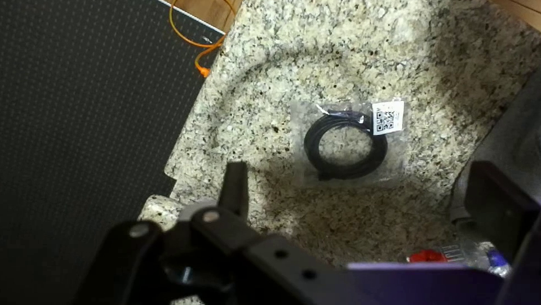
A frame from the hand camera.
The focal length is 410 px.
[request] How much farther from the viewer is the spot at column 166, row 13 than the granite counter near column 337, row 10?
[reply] 0.89 m
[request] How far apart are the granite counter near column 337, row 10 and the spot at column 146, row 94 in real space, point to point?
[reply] 1.20 m
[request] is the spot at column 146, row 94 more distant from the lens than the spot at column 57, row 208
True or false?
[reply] false
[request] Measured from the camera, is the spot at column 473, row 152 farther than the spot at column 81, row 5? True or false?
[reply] false
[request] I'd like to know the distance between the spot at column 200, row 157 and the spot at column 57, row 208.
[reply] 1.53 m
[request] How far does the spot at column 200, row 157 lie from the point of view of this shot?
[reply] 0.71 m
